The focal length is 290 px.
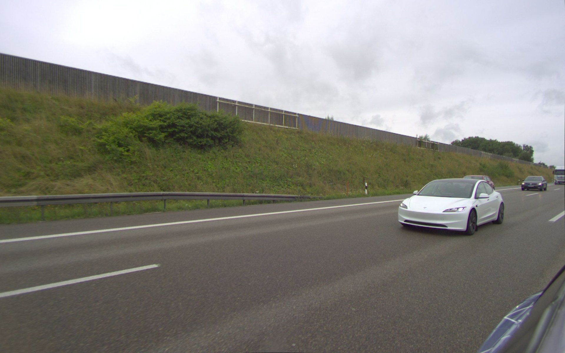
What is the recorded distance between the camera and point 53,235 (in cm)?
694

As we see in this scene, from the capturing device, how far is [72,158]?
1458 cm

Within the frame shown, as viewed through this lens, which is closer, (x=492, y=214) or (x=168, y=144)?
(x=492, y=214)

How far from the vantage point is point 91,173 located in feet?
47.6

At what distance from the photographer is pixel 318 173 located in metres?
25.5

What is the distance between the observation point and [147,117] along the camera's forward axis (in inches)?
766

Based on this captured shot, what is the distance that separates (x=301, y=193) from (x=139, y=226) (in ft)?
34.3

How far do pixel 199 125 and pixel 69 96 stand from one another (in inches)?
329

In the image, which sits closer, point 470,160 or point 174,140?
point 174,140

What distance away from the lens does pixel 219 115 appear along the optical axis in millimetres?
22314

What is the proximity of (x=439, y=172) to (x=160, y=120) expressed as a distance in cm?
4029

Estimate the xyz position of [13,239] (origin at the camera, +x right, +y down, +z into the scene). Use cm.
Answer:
(-591, 142, 651)

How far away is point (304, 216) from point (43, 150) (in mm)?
13199

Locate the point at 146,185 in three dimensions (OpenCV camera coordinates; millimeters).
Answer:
(-6941, 642, 15365)

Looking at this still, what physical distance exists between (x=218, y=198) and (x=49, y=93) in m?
14.6

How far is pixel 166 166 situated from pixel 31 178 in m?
6.20

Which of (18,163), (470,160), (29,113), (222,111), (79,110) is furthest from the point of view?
(470,160)

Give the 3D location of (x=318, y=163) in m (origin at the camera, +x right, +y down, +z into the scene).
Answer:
(3.65, -0.81, 26.87)

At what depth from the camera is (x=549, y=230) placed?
8.02 metres

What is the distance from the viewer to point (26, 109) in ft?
53.5

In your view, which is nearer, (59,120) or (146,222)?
(146,222)

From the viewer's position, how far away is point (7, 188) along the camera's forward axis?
475 inches

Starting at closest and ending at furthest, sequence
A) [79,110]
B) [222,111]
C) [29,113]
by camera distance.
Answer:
[29,113]
[79,110]
[222,111]
